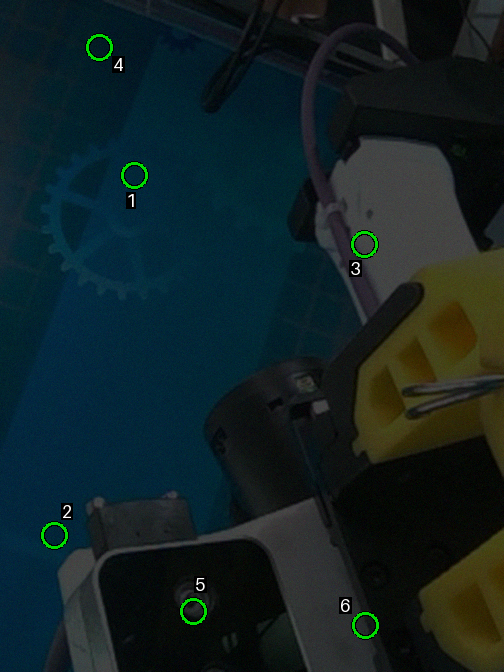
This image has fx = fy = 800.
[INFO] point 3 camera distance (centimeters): 38
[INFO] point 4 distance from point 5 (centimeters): 71
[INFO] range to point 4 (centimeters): 78
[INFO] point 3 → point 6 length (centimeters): 23
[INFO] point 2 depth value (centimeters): 66
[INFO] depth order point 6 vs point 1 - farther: point 1
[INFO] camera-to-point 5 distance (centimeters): 16
